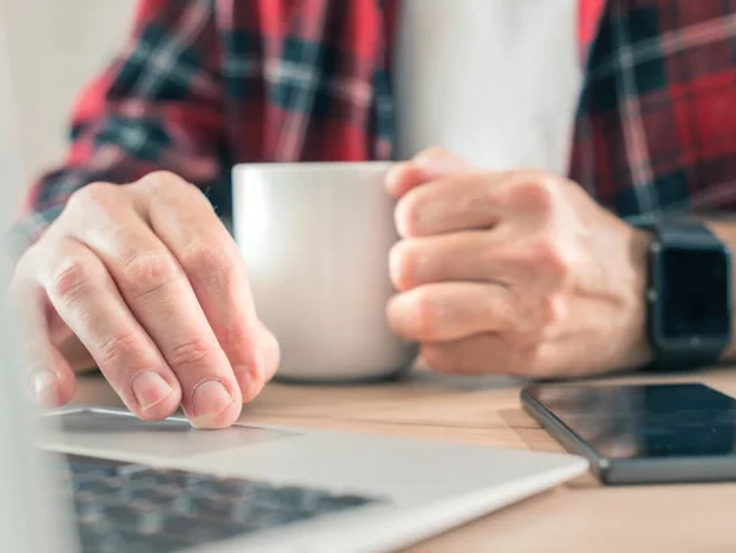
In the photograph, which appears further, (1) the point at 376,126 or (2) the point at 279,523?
(1) the point at 376,126

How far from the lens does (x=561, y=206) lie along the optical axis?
0.54 m

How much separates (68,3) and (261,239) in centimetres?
21

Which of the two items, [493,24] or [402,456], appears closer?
[402,456]

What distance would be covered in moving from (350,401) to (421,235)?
0.10 m

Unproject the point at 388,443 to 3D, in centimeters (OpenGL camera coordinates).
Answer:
(1, -6, -33)

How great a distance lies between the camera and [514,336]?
52 centimetres

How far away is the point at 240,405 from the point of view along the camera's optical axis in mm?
387

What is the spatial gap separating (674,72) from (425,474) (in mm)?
683

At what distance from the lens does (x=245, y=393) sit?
415 mm

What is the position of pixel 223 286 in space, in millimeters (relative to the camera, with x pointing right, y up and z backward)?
(-62, -4, -409)

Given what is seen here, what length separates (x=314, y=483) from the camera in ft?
0.85

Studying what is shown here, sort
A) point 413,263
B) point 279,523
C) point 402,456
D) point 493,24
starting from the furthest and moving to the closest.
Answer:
1. point 493,24
2. point 413,263
3. point 402,456
4. point 279,523

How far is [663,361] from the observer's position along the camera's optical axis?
550 mm

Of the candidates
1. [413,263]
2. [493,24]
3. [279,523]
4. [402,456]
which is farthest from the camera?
[493,24]

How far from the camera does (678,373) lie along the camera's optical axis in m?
0.55

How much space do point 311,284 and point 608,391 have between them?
158 millimetres

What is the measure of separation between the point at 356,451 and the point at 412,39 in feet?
2.23

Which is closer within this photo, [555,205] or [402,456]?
[402,456]

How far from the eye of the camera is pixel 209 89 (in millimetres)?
948

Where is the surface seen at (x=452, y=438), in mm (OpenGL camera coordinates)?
(32, -62, -368)

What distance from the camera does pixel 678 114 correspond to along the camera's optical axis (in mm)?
860

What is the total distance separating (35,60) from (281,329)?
294mm
